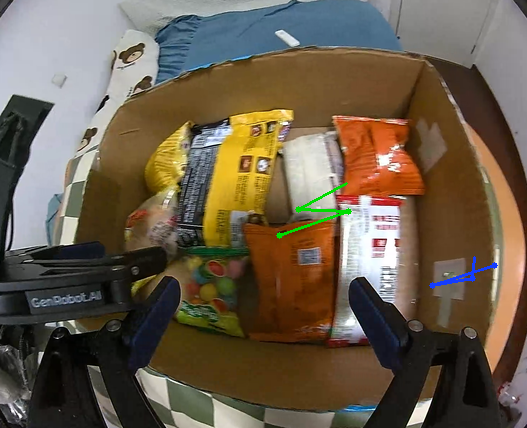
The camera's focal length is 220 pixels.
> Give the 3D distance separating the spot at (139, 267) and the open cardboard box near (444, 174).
Around 9.1 in.
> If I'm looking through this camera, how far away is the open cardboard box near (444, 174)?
Around 5.2 in.
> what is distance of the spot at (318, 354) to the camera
Around 6.0 in.
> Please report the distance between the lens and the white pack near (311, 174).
Around 7.8 in.
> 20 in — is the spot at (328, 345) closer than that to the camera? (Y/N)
Y.
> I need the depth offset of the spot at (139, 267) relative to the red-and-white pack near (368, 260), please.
Around -2.2 in.
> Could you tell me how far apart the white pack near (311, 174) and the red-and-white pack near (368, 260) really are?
Around 3.6 in.
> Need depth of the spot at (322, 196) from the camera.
Around 7.4 in.
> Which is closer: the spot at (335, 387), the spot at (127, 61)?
The spot at (335, 387).
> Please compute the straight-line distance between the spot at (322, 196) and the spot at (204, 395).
Around 11.3 in.
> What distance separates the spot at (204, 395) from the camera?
Around 8.3 in.
